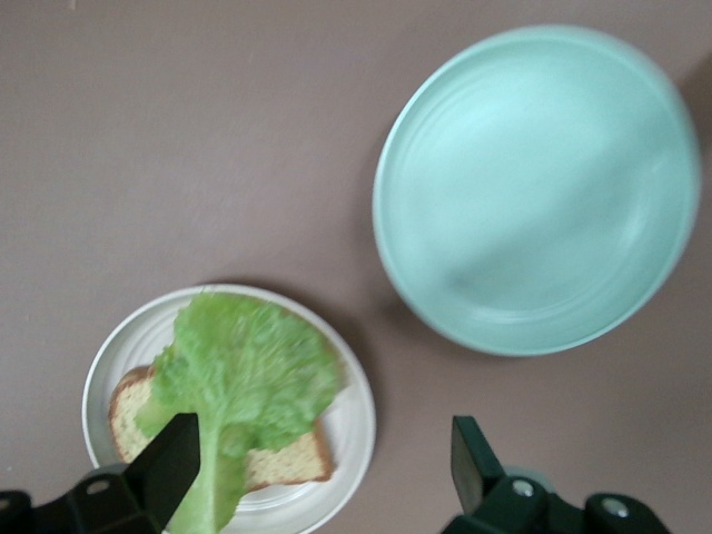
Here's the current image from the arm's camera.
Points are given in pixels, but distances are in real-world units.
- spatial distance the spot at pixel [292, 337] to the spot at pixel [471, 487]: 6.8 inches.
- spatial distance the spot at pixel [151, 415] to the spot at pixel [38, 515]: 8.0 inches.
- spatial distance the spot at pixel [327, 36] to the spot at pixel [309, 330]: 7.4 inches.
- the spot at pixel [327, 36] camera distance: 10.7 inches.
